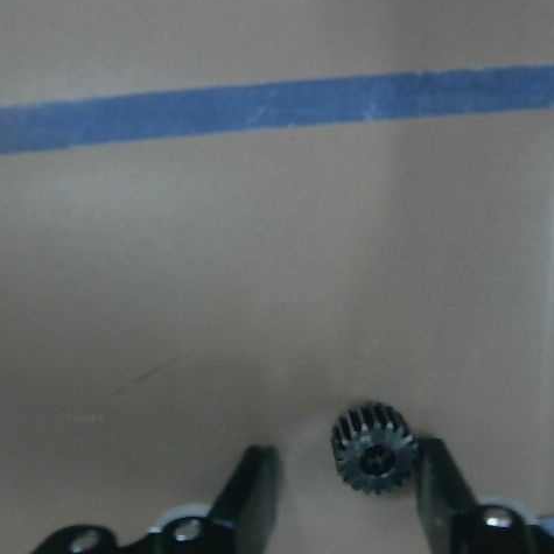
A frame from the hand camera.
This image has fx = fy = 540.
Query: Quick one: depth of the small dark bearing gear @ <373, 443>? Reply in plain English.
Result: The estimated depth of the small dark bearing gear @ <373, 443> from the camera is 141 millimetres.
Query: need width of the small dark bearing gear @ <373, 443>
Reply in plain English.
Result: The estimated width of the small dark bearing gear @ <373, 443> is 21 millimetres.
